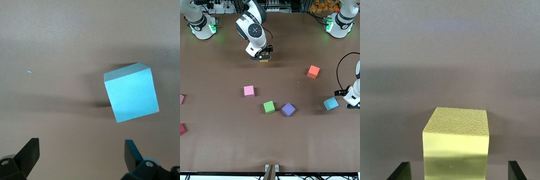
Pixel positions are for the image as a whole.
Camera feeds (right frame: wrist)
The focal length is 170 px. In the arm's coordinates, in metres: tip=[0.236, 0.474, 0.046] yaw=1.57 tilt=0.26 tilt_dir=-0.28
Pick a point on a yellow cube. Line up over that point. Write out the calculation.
Yellow cube: pixel (455, 146)
Where the gripper would land: (460, 163)
Offset right in the picture ≈ 0.000 m
Offset up in the picture ≈ 0.034 m
Picture right, in the arm's axes = (cos(yaw), sin(yaw)) = (cos(1.57), sin(1.57)) = (0.001, 1.000)
Picture up, in the arm's axes = (-sin(yaw), cos(yaw)) = (-1.000, 0.001)
Move = offset right · picture right + offset up · picture up = 0.000 · (0.001, 1.000) + 0.034 · (-1.000, 0.001) = (-0.034, 0.000) m
New position = tip + move = (0.236, 0.474) + (-0.034, 0.000) = (0.202, 0.474) m
Length of the move = √((-0.034)² + 0.000²) = 0.034 m
Already lined up (within 0.02 m)? 0.034 ≥ 0.02, so no
